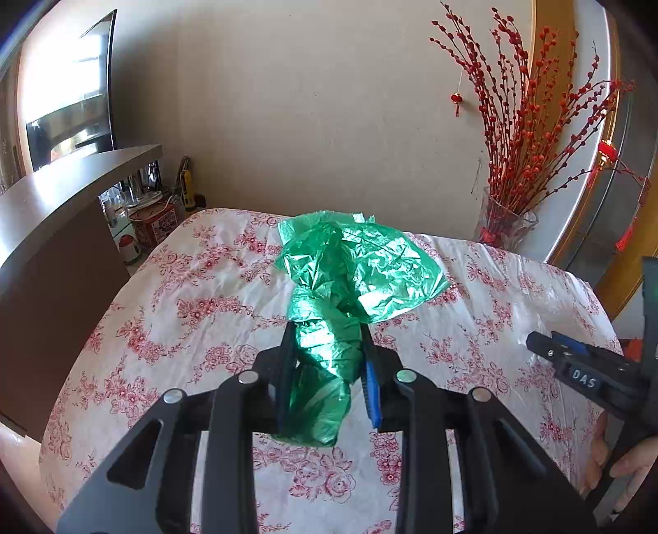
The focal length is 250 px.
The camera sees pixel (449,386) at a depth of 16 cm.
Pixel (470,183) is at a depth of 61 cm.
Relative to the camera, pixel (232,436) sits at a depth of 5 cm.
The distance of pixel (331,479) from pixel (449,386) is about 11 cm.
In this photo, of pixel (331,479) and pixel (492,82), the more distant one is pixel (492,82).
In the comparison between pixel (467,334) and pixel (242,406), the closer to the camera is pixel (242,406).
